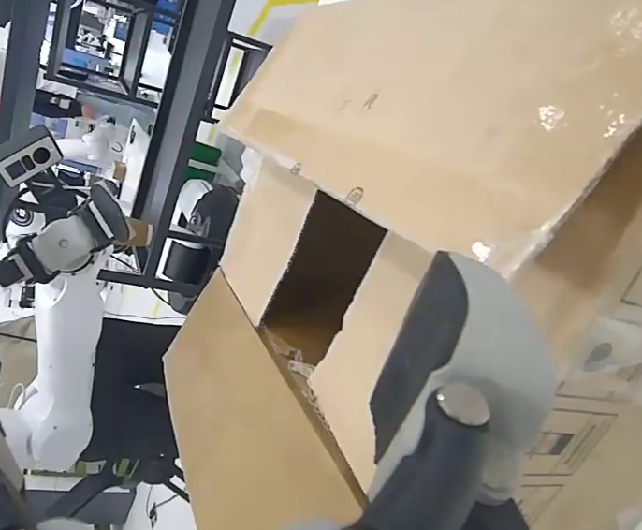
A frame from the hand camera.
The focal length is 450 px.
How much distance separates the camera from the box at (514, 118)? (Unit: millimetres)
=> 179 mm
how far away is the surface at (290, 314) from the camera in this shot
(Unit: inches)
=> 15.1 in
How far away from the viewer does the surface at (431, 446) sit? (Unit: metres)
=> 0.078 m
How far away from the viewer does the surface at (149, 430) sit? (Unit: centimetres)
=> 96.1 cm
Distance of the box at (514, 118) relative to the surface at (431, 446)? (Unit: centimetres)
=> 14.0 cm
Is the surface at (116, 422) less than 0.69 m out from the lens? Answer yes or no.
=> No
